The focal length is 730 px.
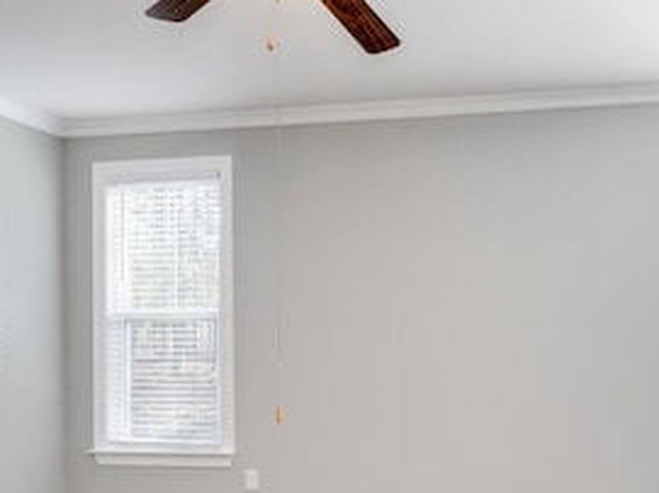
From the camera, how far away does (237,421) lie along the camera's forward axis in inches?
182

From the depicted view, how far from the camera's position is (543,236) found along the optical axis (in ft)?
13.3

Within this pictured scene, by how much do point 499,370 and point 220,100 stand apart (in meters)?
2.28

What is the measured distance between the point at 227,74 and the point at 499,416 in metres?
2.37

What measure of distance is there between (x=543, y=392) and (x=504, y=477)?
0.54m

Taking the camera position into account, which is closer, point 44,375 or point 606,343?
point 606,343

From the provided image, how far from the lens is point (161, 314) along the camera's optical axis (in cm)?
491

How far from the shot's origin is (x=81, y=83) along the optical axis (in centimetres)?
453

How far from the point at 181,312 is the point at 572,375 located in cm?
246

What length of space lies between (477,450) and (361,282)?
122 centimetres

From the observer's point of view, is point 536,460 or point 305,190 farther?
point 305,190

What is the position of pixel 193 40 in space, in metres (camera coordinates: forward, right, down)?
(3.80, -0.58, -0.93)

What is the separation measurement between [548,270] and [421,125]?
115 cm

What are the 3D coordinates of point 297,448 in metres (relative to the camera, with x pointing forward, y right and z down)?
(4.47, -0.18, 1.23)

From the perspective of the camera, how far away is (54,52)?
13.4 ft

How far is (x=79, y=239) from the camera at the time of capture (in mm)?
5192

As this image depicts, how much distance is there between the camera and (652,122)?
12.8ft

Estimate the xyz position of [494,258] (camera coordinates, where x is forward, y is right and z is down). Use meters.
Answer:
(4.15, 0.95, 0.07)

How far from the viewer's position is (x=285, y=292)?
182 inches

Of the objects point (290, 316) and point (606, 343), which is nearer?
point (606, 343)

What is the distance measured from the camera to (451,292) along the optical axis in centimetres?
423
